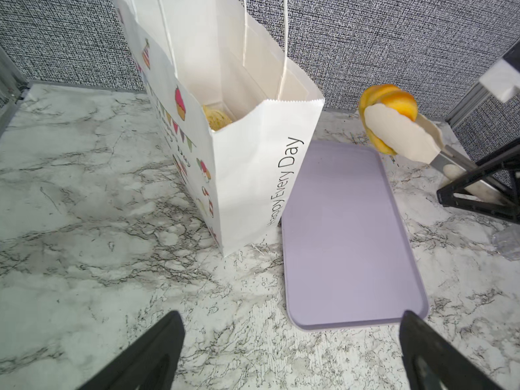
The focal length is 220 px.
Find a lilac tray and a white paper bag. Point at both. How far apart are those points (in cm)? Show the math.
Lilac tray: pixel (353, 280), depth ~ 40.3 cm
White paper bag: pixel (210, 59), depth ~ 32.2 cm
Difference across the image ~ 40.3 cm
Depth difference = 40.3 - 32.2 = 8.1 cm
Total distance = sqrt(difference across the image**2 + depth difference**2) = sqrt(40.3**2 + 8.1**2) = 41.1 cm
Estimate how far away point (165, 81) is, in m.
0.198
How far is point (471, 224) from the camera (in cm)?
54.1
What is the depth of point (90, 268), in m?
0.327
